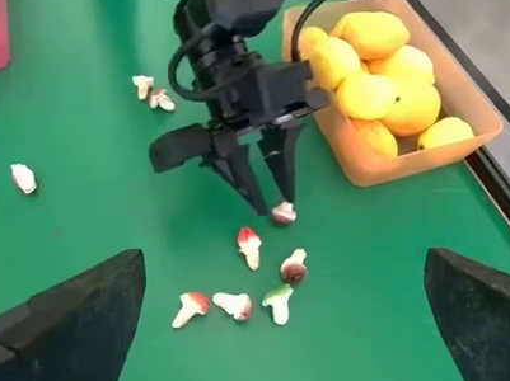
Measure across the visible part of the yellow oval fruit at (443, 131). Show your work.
Real size ≈ 5.6 cm
Edges: (419, 137), (468, 125)
Size in the image = √((468 - 419)² + (137 - 125)²) = 50 px
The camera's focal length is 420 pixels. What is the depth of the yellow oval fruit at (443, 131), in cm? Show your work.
Distance = focal length × real size / size in the image = 420 × 5.6 / 50 = 47.0 cm
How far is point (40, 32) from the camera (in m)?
0.559
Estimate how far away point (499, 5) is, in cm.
238.2
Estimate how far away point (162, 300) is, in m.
0.391
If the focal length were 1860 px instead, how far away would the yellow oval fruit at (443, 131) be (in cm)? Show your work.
Distance = focal length × real size / size in the image = 1860 × 5.6 / 50 = 208.3 cm
